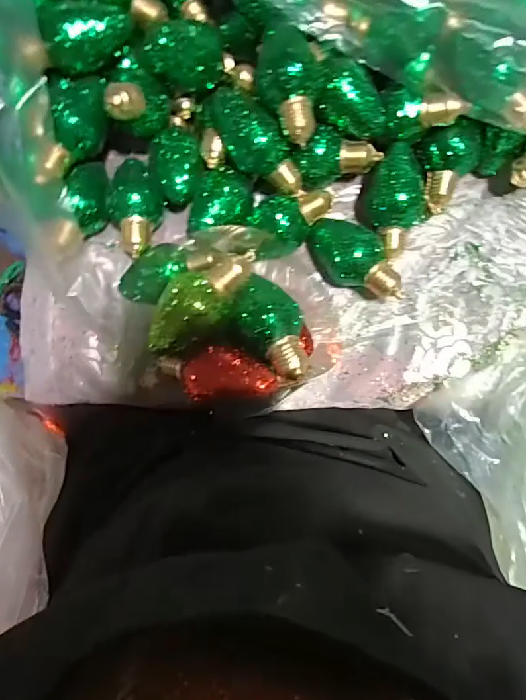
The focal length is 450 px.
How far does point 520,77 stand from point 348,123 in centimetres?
13.1

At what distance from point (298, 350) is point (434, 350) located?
162 millimetres

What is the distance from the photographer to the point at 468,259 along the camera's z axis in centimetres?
42.6

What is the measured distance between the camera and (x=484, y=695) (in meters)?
0.136

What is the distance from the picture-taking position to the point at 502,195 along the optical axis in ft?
1.421

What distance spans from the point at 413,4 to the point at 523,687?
395 mm

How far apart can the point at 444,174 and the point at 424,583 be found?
355mm

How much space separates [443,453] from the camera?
396 mm

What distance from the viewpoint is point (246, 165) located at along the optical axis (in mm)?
381

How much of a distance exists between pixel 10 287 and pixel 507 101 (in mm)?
462

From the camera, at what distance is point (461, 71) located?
1.209 feet

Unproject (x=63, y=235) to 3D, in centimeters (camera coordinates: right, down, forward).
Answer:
(-17.9, -10.3, 40.3)

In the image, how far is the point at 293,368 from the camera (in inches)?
12.44

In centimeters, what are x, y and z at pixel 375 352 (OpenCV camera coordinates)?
(10.4, 0.3, 41.6)

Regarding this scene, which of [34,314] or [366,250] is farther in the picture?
[34,314]

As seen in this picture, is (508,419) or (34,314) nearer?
(508,419)

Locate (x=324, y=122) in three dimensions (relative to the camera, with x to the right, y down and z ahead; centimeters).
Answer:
(5.4, -19.8, 39.0)

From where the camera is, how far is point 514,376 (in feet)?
1.248

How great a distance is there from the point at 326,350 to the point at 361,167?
0.167 m

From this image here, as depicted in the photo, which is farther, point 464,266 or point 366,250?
point 464,266

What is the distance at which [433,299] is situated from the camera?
42.3cm
